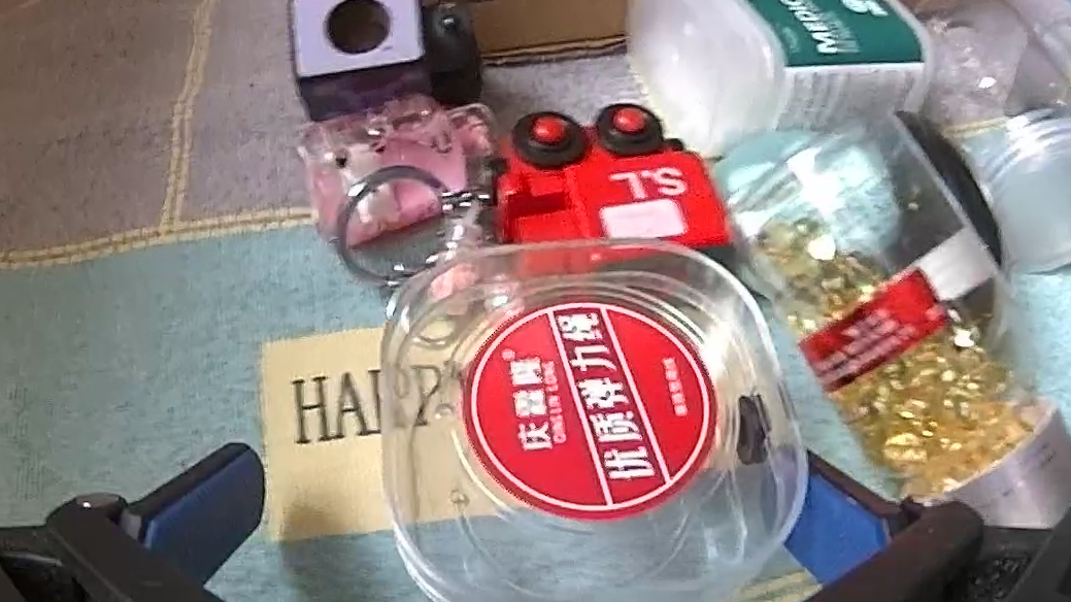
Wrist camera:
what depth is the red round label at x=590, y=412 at about 129 mm
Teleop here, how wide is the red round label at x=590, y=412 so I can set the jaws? about 44 mm
